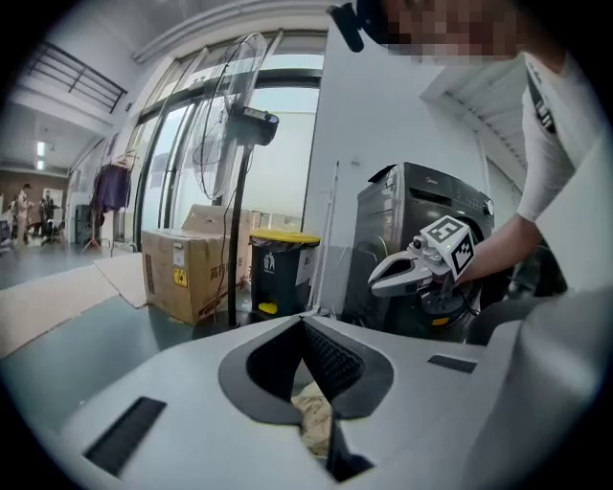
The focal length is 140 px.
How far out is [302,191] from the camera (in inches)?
53.78

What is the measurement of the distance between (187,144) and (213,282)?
6.286 feet

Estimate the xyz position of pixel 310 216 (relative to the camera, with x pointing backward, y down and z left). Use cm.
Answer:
(-110.6, -24.1, -6.5)

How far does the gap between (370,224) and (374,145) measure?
0.919 metres

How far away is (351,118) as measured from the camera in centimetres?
101.3

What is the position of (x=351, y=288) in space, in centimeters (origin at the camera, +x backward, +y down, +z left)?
(-82.3, 24.3, -29.5)

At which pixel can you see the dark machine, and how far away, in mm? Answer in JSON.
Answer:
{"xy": [402, 221], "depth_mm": 395}

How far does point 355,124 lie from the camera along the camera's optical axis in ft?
3.345

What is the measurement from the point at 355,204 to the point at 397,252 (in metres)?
0.781

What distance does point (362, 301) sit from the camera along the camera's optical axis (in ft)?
2.120

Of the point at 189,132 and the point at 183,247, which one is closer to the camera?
the point at 183,247

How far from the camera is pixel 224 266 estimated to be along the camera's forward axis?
89.2 cm

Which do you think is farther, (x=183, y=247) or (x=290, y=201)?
(x=290, y=201)

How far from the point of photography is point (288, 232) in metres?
0.782

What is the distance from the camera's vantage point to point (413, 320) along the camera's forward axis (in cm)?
41.2

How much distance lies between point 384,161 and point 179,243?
1.556 meters

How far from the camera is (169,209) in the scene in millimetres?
1401

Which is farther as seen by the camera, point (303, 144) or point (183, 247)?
point (303, 144)
